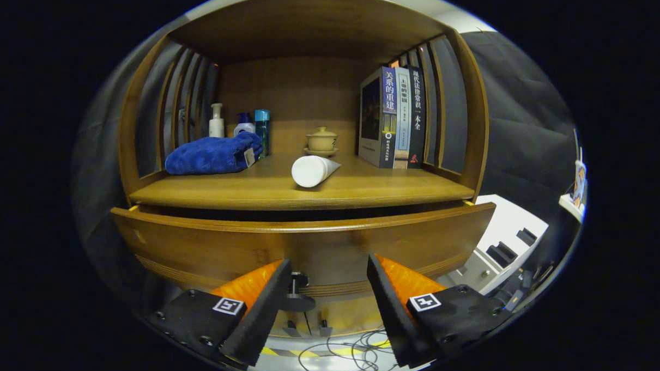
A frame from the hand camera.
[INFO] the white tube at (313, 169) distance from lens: 8.0 in
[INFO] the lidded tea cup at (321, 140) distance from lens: 16.8 in
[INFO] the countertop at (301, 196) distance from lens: 7.4 in
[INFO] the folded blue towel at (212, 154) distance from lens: 9.8 in
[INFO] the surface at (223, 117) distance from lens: 17.5 in
